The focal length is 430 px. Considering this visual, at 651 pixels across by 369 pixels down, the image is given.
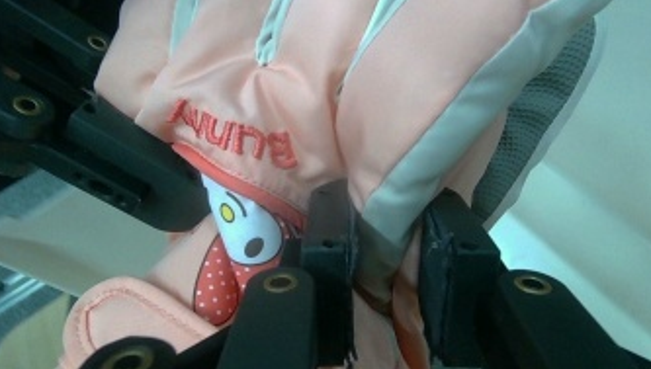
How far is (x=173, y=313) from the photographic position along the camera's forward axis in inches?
3.25

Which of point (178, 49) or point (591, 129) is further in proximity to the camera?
point (591, 129)

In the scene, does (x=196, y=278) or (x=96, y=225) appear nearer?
(x=196, y=278)

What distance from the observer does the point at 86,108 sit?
0.323ft

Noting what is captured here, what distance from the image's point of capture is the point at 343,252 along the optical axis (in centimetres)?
7.2

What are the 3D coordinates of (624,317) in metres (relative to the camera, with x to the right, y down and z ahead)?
(0.169, 0.075, 0.231)

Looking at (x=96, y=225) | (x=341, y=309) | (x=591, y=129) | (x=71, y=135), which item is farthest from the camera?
(x=591, y=129)

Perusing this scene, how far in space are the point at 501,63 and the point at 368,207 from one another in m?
0.036

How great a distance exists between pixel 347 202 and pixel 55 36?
0.086 metres

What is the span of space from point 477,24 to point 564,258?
234 millimetres

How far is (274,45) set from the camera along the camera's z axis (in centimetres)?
10.1

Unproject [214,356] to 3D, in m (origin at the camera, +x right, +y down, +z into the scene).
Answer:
(-0.016, 0.025, 0.061)

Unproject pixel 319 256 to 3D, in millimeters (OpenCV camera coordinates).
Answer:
(-1, 12, 72)

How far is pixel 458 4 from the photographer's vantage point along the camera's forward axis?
0.071 metres

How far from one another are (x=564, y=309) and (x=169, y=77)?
0.092 metres

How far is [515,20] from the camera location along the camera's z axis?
0.220 ft

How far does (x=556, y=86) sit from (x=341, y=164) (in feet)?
0.194

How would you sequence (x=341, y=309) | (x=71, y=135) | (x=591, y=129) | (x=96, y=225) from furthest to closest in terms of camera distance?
(x=591, y=129) → (x=96, y=225) → (x=71, y=135) → (x=341, y=309)

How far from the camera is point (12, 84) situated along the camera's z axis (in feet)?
0.300

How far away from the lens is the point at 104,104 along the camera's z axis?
10.2cm

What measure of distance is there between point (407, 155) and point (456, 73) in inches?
0.65

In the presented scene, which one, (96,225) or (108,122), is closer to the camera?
(108,122)

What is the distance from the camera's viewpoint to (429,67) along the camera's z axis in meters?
0.074
